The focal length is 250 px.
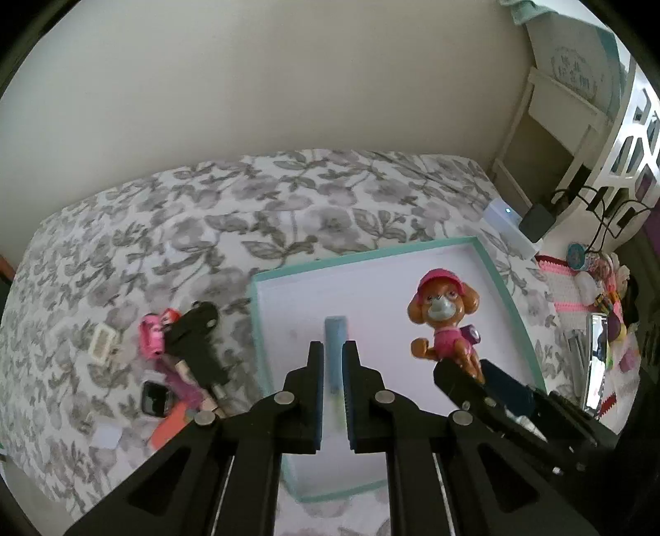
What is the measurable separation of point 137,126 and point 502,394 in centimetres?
68.2

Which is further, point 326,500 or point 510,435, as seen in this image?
point 326,500

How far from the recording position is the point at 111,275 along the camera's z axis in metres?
0.290

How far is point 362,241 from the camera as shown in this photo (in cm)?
32.9

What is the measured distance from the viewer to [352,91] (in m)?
0.391

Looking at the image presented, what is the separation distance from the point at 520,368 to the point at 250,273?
1.176 ft

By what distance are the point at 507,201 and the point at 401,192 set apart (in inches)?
12.67

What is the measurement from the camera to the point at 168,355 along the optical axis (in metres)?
0.223

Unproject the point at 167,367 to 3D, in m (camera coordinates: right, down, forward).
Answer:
(-0.176, 0.104, 0.218)

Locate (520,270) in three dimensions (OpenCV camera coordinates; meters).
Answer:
(0.295, -0.001, 0.315)

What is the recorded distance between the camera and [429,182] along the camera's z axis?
410mm

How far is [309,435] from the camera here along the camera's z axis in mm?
65

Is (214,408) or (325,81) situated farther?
(325,81)

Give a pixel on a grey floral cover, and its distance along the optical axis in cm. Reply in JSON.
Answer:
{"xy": [206, 215], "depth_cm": 35.0}

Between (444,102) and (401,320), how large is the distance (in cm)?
45.1

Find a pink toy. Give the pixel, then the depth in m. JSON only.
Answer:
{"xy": [151, 338], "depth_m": 0.206}

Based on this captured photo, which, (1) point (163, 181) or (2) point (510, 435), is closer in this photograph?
(2) point (510, 435)

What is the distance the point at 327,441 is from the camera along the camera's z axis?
19.8 cm

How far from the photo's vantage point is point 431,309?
0.455 feet
